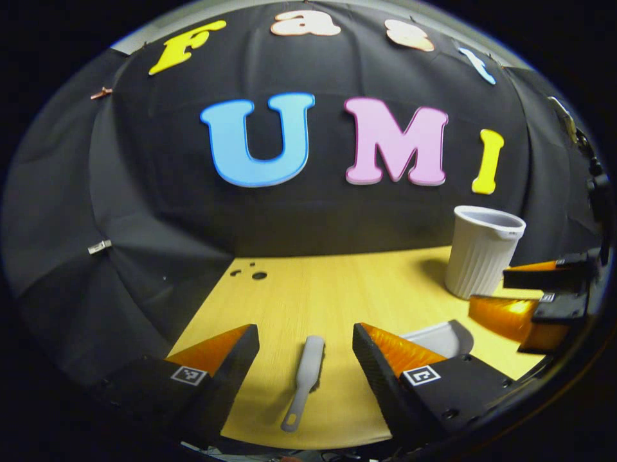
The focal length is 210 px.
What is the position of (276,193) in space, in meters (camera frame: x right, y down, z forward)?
(-0.085, -0.115, 0.539)

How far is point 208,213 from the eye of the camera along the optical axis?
0.56 metres

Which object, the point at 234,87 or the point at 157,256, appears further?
the point at 157,256

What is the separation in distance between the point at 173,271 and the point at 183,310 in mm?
171

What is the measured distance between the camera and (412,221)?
58.1 centimetres

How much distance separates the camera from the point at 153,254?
21.08 inches

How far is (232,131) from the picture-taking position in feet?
1.47

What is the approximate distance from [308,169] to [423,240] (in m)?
0.45

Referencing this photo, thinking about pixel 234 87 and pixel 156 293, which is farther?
pixel 156 293

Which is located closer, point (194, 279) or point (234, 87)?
point (234, 87)

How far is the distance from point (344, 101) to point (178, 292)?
33.28 inches

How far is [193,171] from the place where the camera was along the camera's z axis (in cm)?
49.7

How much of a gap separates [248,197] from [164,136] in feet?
1.15

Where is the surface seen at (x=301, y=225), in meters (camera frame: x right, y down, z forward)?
(-0.019, -0.018, 0.586)

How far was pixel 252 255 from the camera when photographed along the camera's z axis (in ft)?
2.09

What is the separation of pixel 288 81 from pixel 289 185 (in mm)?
325

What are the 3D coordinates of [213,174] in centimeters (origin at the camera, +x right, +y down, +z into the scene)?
(-26.2, -17.7, 50.4)

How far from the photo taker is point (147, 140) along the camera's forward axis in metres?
0.43

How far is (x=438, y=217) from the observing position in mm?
566

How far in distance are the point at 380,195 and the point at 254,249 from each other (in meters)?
0.42

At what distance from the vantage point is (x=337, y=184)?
1.730 feet
